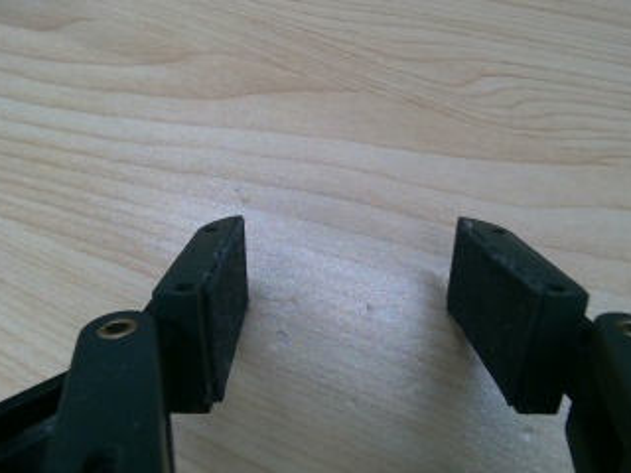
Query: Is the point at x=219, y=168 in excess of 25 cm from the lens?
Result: nope
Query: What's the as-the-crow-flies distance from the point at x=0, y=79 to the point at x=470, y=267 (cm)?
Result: ~16.8 cm
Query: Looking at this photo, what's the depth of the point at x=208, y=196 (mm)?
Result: ~128 mm
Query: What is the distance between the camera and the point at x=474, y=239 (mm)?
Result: ~87 mm
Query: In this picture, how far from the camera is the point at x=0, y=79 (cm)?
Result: ~15.0 cm
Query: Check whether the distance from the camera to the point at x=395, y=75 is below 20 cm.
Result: yep
